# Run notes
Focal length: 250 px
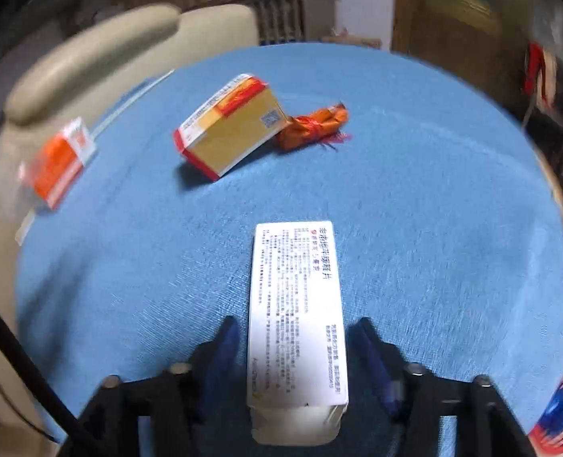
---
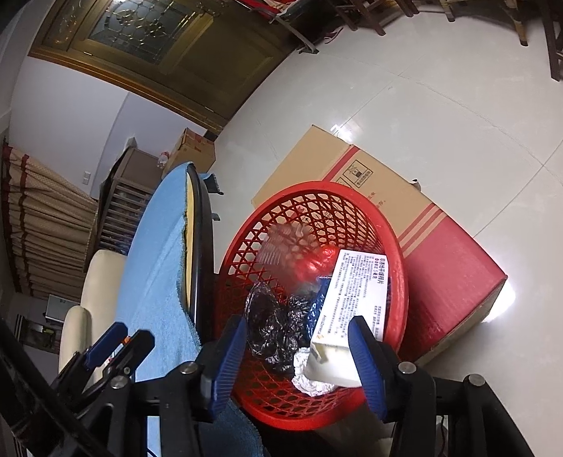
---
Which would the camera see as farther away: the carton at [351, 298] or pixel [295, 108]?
pixel [295, 108]
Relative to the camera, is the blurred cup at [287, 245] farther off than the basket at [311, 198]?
Yes.
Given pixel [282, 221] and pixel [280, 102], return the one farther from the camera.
pixel [280, 102]
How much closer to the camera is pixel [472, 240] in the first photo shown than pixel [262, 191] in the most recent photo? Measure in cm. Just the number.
40.1
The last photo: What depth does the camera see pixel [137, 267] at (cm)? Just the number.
57.3
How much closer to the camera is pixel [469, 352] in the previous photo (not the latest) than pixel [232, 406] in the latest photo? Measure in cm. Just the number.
10.8
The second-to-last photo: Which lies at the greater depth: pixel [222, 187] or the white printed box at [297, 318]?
pixel [222, 187]
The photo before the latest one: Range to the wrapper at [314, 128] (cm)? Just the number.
20.1
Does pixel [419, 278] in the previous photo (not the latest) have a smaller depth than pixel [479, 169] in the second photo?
Yes.
